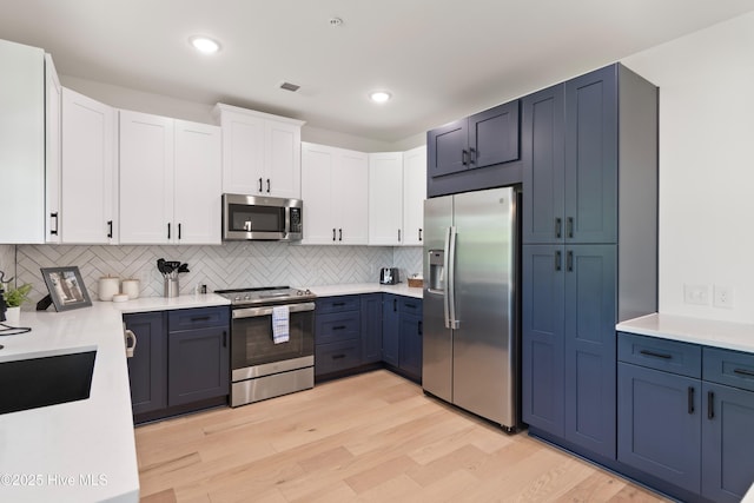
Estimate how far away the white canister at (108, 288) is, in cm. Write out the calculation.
Edges: (108, 276), (108, 301)
Physical span ≈ 20.2 cm
Span in pixels = 301 − 276 = 25 px
Focal length ≈ 390 px
Depth = focal length × physical span ÷ span in pixels = 390 × 20.2 ÷ 25 = 315.1 cm
